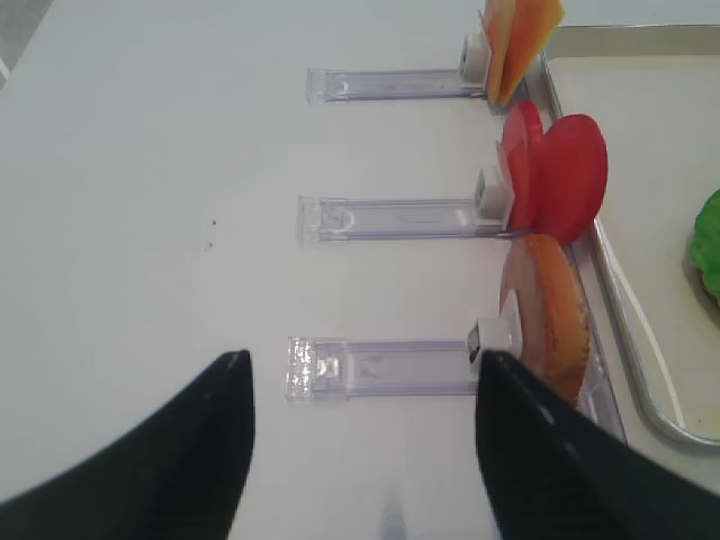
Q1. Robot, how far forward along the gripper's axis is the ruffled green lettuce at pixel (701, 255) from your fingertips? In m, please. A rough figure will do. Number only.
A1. 0.18

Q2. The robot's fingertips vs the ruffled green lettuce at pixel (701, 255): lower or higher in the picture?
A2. lower

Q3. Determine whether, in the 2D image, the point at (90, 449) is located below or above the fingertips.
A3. below

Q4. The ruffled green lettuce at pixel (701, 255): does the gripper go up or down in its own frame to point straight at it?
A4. down

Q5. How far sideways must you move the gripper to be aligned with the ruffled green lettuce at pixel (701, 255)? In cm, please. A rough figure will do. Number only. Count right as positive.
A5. 19

